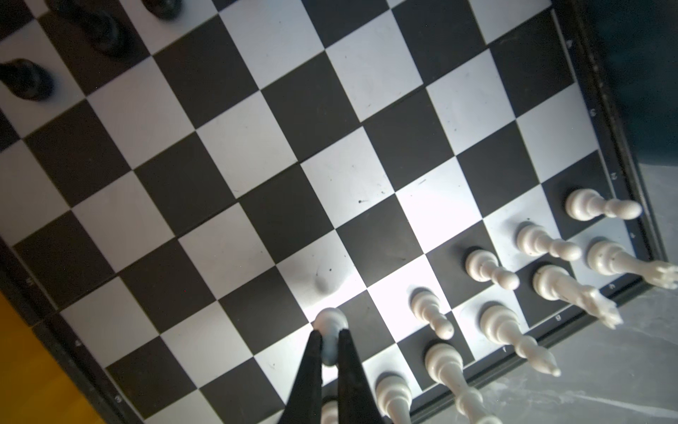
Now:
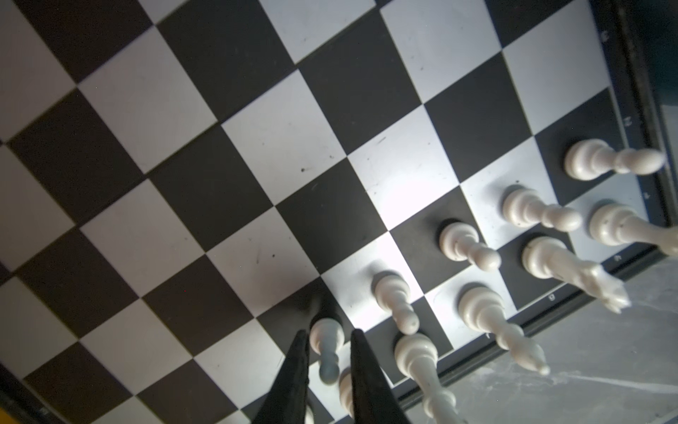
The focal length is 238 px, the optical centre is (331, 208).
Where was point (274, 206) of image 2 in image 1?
[335, 229]
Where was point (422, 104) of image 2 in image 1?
[454, 156]
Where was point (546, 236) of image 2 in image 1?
[552, 265]
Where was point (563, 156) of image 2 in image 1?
[564, 200]
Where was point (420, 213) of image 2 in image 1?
[450, 241]
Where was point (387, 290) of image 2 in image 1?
[423, 303]
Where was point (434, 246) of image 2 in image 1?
[460, 269]
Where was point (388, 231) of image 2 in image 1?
[424, 254]
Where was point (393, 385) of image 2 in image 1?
[422, 391]
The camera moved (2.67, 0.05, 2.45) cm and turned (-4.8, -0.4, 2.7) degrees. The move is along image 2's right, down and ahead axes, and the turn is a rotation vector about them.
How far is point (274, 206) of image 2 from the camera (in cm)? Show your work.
Same point in image 1: (335, 229)
Lens distortion: small
With the camera's turn undone = (335, 229) rotated by (4.8, 0.4, -2.7) degrees = (337, 209)
Parallax in x = 337 - 274 = 63 px
Pixels from centre = 337 - 331 = 6 px
Depth = (focal length · move right - pixels from centre · move ahead) / parallax = (238 · 2.67 - 6 · 2.45) / 63 = (635.46 - 14.7) / 63 = 620.76 / 63 = 9.9 cm
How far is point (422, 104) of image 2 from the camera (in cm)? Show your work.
Same point in image 1: (454, 156)
Lens distortion: small, but non-square pixels can throw off triangulation
Depth ≈ 9.4 cm
